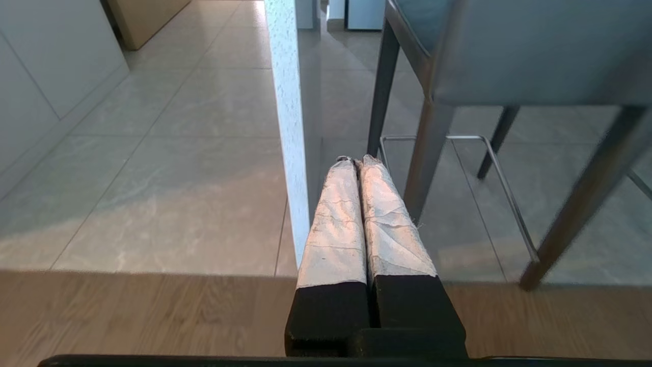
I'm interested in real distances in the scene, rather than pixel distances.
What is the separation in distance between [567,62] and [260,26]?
2.132 metres

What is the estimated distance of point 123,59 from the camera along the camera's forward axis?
166.3cm

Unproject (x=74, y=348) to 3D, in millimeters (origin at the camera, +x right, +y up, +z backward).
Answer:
(-580, -373, -749)

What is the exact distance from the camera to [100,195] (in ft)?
3.549

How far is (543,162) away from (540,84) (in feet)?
3.006

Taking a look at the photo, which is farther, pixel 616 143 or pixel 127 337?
pixel 127 337

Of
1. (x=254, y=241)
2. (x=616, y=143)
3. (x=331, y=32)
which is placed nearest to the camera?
(x=616, y=143)

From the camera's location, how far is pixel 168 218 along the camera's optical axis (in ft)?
3.328

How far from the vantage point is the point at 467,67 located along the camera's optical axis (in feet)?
1.417

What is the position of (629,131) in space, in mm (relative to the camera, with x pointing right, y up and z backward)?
(488, 88, -525)

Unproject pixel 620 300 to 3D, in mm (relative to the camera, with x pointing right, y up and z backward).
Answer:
(749, -292, -829)

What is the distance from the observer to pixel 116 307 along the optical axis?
811 mm

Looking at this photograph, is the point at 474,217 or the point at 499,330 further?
the point at 474,217

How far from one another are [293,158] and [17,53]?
1199mm

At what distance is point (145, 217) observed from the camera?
101.7cm

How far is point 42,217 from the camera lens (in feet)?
3.333

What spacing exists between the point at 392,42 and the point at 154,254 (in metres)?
0.860

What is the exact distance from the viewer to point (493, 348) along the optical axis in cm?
75.2

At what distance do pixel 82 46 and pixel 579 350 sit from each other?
6.574 ft

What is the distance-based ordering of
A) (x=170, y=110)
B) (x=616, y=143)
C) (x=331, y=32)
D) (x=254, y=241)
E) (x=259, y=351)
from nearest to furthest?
(x=616, y=143) → (x=259, y=351) → (x=254, y=241) → (x=170, y=110) → (x=331, y=32)

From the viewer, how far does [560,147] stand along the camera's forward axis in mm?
1277

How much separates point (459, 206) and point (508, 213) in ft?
0.500

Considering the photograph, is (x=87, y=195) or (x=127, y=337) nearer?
(x=127, y=337)
